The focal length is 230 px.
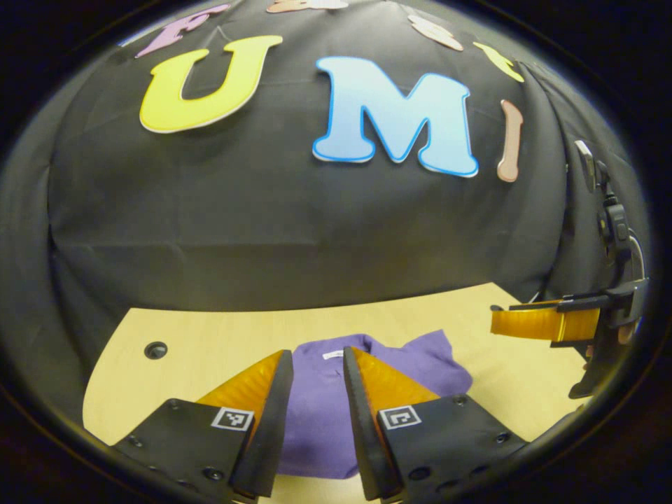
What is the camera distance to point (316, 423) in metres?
0.216

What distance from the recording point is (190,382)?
257 millimetres

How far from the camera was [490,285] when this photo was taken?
652 mm

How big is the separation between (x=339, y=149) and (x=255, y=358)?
1.522ft

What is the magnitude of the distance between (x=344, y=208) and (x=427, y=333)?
356mm

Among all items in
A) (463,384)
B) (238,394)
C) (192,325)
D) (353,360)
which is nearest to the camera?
(238,394)

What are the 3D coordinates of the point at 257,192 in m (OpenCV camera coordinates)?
(-0.144, -0.128, 0.386)

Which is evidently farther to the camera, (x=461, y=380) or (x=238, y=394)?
(x=461, y=380)

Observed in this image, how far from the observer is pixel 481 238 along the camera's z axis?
0.537m

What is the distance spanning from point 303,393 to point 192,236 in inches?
15.44

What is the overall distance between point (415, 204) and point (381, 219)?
9.0 centimetres

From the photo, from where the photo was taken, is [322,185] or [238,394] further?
[322,185]

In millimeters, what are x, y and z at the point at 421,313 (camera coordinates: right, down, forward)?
(216, 172, 510)

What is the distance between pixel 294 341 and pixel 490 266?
633mm

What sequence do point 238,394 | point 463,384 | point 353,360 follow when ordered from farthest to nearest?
point 463,384
point 353,360
point 238,394

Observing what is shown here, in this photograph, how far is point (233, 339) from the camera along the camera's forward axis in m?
0.382

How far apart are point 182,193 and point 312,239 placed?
291 mm

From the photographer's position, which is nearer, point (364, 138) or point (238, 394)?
point (238, 394)

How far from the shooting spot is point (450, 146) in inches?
15.93

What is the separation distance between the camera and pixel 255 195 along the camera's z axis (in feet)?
1.273

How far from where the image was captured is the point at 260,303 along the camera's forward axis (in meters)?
0.481

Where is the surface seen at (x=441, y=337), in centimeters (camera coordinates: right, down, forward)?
(23.6, 21.1, 42.2)

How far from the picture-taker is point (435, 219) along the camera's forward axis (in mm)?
485
